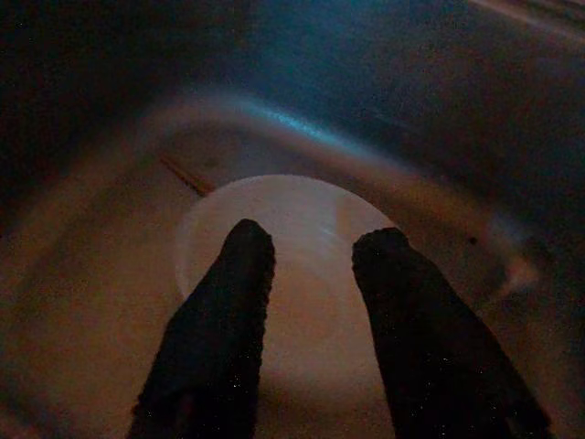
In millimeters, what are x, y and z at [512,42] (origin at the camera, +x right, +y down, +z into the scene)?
(145, -110, 235)

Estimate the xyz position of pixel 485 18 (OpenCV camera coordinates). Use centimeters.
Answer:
(12.6, -12.5, 23.4)

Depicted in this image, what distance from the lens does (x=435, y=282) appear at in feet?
0.236

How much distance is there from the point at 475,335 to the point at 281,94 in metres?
0.294

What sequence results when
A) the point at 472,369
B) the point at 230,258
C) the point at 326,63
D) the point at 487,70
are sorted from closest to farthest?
the point at 472,369 → the point at 230,258 → the point at 487,70 → the point at 326,63

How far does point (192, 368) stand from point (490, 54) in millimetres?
272

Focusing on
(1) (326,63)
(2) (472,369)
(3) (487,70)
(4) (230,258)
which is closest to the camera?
(2) (472,369)

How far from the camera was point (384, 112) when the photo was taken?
29.9 centimetres

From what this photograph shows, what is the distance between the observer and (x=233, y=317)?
0.065 meters

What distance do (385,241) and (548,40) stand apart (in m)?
0.227

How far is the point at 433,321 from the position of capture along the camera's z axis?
0.064 meters

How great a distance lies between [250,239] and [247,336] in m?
0.031

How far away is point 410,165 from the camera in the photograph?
31.7 cm

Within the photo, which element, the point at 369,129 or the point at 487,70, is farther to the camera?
the point at 369,129

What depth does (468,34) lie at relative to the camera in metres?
0.241

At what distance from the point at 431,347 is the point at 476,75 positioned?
0.249m

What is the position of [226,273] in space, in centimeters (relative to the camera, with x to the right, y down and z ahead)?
(-1.3, 1.3, 7.5)

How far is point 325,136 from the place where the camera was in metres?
0.333

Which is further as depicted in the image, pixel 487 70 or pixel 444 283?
pixel 487 70

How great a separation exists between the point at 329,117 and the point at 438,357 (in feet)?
0.928

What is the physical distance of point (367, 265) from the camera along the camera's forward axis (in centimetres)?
9.3

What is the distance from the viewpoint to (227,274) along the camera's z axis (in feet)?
0.247

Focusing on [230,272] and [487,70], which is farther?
[487,70]
